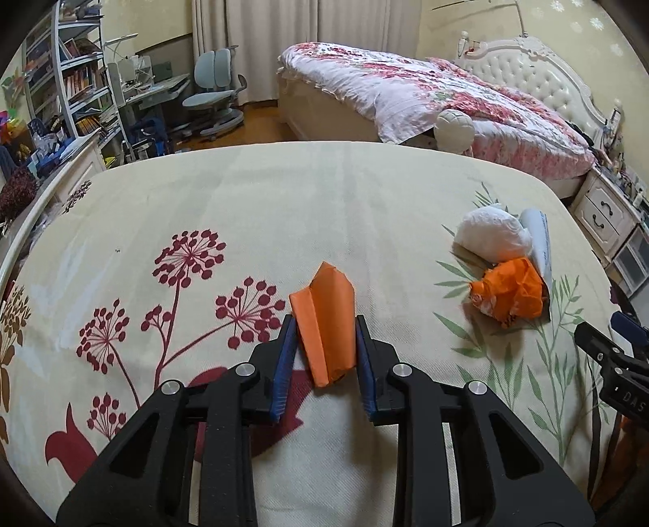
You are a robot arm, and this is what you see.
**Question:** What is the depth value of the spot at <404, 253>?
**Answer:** about 0.161 meters

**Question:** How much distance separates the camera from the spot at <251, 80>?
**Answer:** about 2.042 meters

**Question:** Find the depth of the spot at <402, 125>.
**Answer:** about 0.476 meters

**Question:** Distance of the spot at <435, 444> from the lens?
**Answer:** about 0.045 meters

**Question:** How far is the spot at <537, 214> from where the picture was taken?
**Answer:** about 0.155 meters

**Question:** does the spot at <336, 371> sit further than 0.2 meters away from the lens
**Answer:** no

